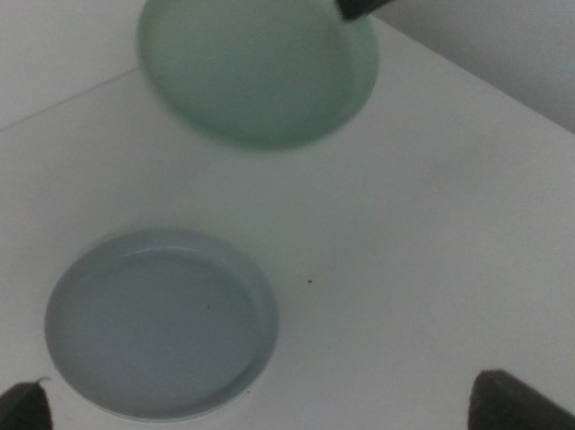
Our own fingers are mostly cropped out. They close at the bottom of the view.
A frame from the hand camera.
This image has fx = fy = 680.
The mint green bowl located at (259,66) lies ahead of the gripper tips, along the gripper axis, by 41 centimetres.
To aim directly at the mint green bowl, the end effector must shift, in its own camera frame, up.
